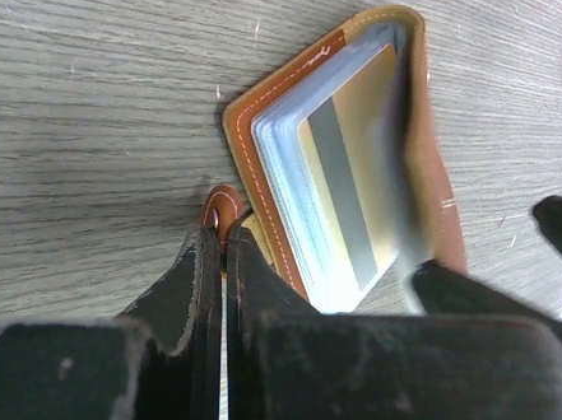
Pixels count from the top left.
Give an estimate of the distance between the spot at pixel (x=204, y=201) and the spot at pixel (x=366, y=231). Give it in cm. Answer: The distance is about 6.5 centimeters.
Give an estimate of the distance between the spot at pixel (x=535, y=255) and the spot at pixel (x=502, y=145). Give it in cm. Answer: The distance is about 14.4 centimeters.
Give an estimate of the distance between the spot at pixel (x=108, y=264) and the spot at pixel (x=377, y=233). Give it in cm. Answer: The distance is about 10.2 centimeters.
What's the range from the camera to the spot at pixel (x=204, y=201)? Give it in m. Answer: Estimated at 0.154 meters.
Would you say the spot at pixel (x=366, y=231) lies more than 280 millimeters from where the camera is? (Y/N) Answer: N
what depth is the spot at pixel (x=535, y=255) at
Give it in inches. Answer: That's 15.9 inches.
